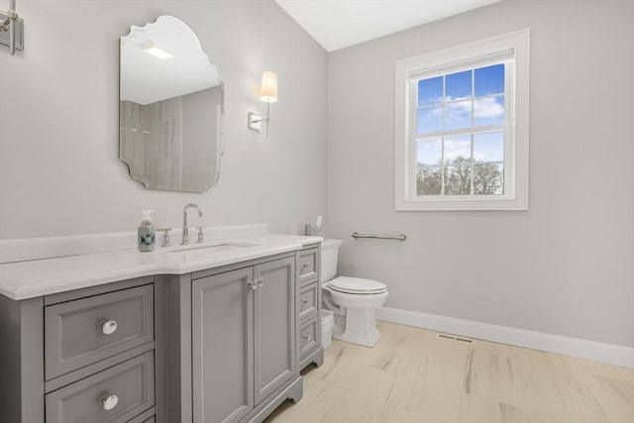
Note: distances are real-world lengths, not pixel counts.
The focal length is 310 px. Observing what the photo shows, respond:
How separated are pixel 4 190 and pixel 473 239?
2.89 meters

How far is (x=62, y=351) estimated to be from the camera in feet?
2.87

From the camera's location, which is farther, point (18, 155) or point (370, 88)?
point (370, 88)

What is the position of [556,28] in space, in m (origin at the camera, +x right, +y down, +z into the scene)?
(1.77, -1.36, 2.32)

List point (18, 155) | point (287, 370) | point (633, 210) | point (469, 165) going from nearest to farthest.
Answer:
point (18, 155)
point (287, 370)
point (633, 210)
point (469, 165)

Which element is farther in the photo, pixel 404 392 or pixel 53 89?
pixel 404 392

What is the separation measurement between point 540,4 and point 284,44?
1988 mm

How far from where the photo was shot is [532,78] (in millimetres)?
2408

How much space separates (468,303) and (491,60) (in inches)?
80.6

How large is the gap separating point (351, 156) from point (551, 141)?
1.64 m

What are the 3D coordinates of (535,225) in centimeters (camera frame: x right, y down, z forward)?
(168, 11, 240)

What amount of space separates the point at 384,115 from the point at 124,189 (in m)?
2.32

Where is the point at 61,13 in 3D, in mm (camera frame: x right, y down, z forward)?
(-1044, -811, 1280)

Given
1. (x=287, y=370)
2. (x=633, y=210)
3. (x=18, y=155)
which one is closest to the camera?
(x=18, y=155)

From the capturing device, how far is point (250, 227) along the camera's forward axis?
7.34 ft

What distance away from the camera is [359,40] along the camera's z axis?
3.07m

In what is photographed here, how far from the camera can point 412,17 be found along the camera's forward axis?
2.71 meters

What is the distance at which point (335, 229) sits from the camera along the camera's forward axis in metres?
3.27

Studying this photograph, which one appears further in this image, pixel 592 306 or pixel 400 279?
pixel 400 279

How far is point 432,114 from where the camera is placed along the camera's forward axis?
9.57 feet

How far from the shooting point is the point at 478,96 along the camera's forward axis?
8.92 feet

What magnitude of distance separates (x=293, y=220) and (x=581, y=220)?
217 centimetres

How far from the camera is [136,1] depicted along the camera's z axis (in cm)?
155
